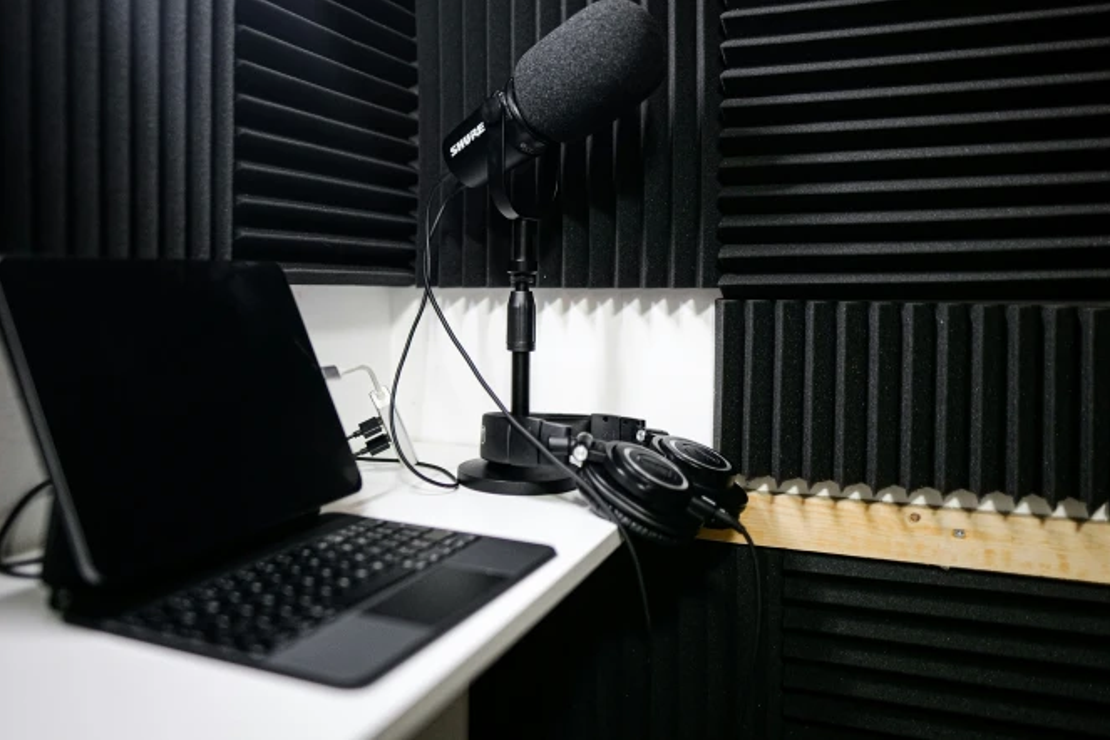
the black headphones/the laptop keyboard farther from lens = black headphones
the microphone stand distance from lens (m) = 0.81
the laptop near x=216, y=472 or the microphone in front = laptop
line length point x=131, y=459 to the microphone near x=561, y=91 (m) = 0.43
point-to-point distance point x=169, y=5–the microphone stand near x=523, y=275 (m) = 0.34
sensor-to-point x=131, y=459 distance (m) = 0.54
3D dist the laptop near x=216, y=472 to the black headphones near x=658, y=484 (m) = 0.29
distance from camera to point x=169, y=5 (m) = 0.72
